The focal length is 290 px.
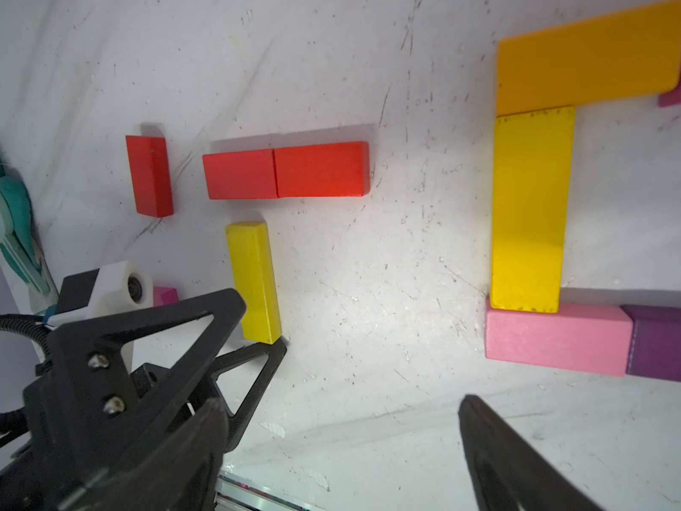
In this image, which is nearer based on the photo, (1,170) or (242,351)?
(242,351)

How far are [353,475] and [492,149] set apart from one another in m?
0.26

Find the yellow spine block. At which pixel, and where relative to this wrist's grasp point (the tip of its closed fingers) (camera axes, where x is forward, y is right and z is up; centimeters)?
(529, 212), offset (4.0, 8.9, 6.8)

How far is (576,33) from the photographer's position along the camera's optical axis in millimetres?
113

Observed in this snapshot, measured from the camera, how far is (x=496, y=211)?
0.14m

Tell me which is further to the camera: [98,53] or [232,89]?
[98,53]

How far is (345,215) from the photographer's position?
0.19 m

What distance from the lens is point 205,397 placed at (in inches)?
8.84

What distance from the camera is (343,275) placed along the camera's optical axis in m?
0.20

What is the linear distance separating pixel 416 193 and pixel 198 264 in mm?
200

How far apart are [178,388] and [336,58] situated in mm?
179

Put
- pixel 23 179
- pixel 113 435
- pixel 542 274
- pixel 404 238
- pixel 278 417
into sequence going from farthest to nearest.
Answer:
pixel 23 179 > pixel 278 417 > pixel 404 238 > pixel 542 274 > pixel 113 435

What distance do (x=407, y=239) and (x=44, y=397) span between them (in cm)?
18.3

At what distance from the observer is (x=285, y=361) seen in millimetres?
248

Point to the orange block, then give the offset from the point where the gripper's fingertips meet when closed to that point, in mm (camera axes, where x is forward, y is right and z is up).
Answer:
(587, 61), offset (18, 99, 122)

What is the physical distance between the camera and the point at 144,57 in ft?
0.71

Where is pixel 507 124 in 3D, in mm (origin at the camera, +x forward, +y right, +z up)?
(130, 76, 56)

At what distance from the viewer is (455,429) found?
20.1 cm

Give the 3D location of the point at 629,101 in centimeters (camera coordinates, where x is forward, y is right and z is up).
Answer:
(12.3, 12.5, 6.2)
